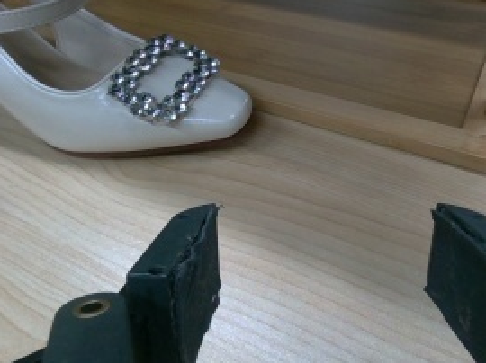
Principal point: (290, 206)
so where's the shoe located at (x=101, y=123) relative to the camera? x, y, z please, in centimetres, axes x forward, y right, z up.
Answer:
(19.6, -9.5, 4.2)
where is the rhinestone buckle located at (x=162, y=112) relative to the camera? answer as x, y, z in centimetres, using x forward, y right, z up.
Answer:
(19.0, -6.2, 4.6)
